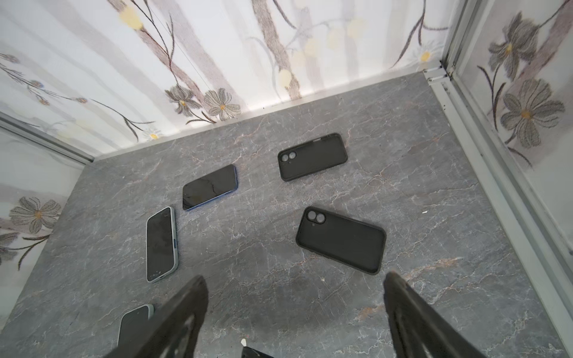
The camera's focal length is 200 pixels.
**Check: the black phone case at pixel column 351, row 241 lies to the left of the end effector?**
no

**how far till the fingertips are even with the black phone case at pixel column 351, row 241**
20.3 cm

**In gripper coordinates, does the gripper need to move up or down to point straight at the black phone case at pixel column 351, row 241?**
down

